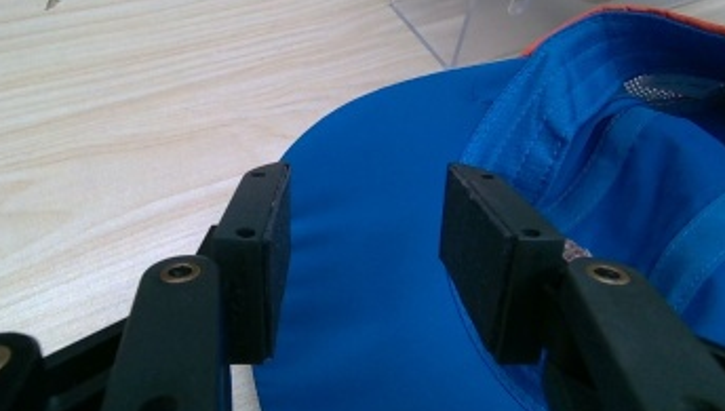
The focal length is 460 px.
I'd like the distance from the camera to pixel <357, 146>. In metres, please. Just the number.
0.149
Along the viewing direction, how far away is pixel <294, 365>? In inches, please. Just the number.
5.5
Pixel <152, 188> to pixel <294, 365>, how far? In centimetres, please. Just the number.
9.1
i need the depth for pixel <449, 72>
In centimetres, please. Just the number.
15.8
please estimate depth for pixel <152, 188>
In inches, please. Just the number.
6.9
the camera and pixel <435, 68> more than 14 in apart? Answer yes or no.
no
